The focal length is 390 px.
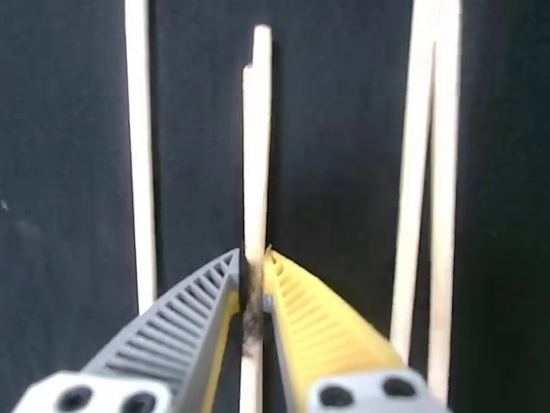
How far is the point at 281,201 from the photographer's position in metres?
0.128

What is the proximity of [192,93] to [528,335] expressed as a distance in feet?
0.438

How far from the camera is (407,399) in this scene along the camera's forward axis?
74 millimetres

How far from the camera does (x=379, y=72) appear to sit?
0.115 m

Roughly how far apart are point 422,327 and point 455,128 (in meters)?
0.065

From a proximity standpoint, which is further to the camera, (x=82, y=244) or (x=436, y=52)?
(x=82, y=244)

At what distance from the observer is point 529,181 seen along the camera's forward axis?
0.116 metres

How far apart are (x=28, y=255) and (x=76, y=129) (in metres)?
0.051

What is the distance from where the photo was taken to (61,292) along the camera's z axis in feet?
0.474

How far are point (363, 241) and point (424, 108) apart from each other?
0.146 ft

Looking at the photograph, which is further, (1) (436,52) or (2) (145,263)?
(2) (145,263)

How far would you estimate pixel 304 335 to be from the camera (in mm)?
96

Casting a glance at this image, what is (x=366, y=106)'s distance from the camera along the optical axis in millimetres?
118

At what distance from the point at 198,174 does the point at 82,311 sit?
0.070m

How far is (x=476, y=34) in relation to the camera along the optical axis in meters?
0.109

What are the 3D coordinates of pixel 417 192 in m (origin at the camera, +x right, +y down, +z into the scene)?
(0.047, -0.003, 0.121)

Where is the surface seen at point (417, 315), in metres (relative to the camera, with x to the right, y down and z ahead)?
(0.050, 0.037, 0.130)

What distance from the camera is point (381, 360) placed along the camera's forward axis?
87 millimetres

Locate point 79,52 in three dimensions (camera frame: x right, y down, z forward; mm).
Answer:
(-59, -47, 124)

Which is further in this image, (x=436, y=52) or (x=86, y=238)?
(x=86, y=238)
